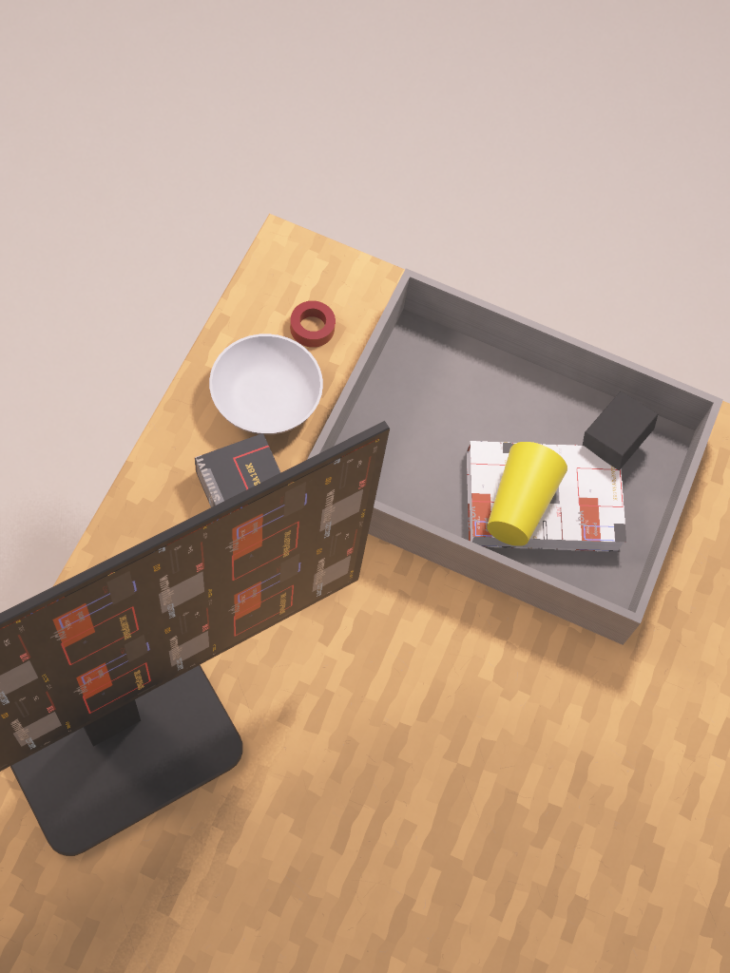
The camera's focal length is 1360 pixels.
<question>How far does the camera sit from the point at <164, 750> in feet? Return JSON.</question>
<answer>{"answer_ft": 4.6}</answer>
<question>checking depth order, the bowl @ <265, 384> or the point at <590, 339> nearer the camera? Return JSON.</question>
<answer>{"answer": "bowl @ <265, 384>"}</answer>
<question>Can you tell how far the cup @ <525, 491> is from the camera in feet? Return JSON.</question>
<answer>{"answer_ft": 4.8}</answer>
<question>Compared with the point at <652, 238>, is the point at <263, 925> farther from the camera? Return JSON.</question>
<answer>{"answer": false}</answer>
<question>How much distance separates the camera from the box @ <620, 429> in feet? Return JSON.</question>
<answer>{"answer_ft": 5.1}</answer>
<question>please estimate depth for the point at <451, 731>
[feet] Return JSON.</question>
<answer>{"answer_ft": 4.8}</answer>
